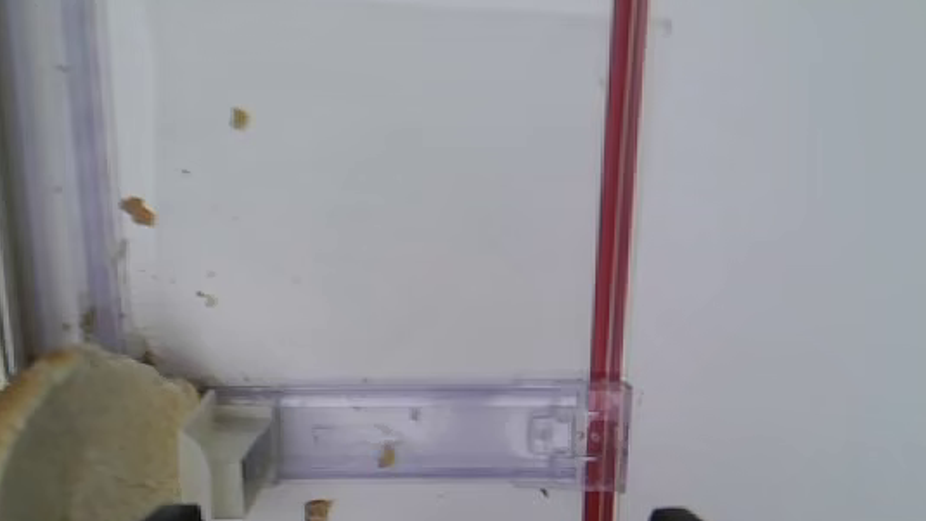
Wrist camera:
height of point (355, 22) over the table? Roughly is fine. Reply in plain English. Point (355, 22) is 0 cm above the table.
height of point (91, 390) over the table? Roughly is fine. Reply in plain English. Relative to the table, the height of point (91, 390) is 5 cm.
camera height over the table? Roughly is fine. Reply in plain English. The camera is 27 cm above the table.
